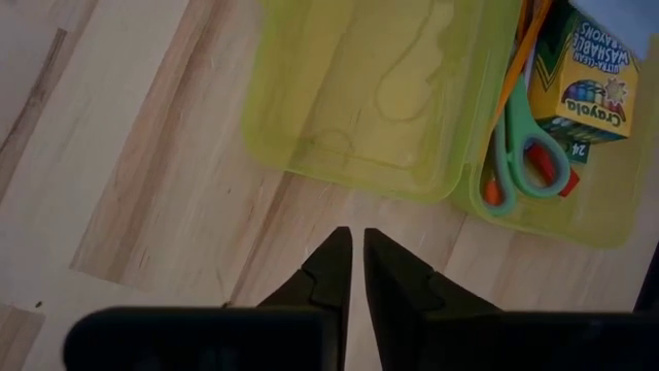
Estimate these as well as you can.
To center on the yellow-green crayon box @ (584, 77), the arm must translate right.
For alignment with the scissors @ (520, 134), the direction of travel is right.
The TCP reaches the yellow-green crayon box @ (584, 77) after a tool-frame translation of 168 mm to the right, 50 mm up and 150 mm forward.
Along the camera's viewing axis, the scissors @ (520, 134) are 230 mm out.
